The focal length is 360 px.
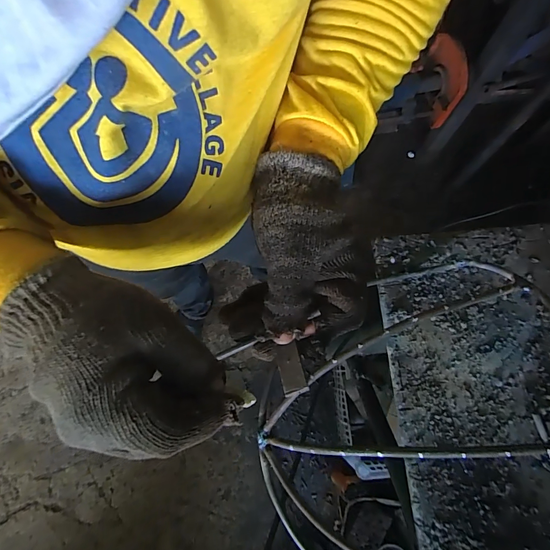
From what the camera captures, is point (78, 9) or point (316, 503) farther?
point (316, 503)

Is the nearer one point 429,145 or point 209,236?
point 209,236

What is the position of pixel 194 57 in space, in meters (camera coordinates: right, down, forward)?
(-0.040, -0.108, 0.179)

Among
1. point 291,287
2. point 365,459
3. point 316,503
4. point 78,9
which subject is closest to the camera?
point 78,9

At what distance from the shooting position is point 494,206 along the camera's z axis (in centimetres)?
118.0

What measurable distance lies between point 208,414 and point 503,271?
0.225 m

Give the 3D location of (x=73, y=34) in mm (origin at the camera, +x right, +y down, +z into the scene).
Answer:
(-78, -93, 140)

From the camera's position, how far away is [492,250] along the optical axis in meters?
0.319

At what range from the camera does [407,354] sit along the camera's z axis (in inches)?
11.67

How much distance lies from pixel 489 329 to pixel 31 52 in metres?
0.348

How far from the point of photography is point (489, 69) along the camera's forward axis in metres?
0.933

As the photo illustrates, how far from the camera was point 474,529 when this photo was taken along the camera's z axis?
26.8 cm

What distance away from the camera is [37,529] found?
1025 mm

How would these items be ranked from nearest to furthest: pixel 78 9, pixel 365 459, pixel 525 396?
pixel 78 9, pixel 525 396, pixel 365 459

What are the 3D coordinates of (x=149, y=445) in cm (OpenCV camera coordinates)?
(-6.3, 8.5, 18.2)

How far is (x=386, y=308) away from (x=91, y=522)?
117.5 cm

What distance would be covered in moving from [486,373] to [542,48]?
3.385ft

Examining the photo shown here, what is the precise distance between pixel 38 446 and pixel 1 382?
0.776 ft

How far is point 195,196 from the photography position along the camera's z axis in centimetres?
26.1

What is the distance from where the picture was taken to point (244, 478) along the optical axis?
1.061 m

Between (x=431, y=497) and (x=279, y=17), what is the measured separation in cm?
33.4

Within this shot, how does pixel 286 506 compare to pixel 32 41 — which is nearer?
pixel 32 41

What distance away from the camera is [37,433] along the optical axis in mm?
1090
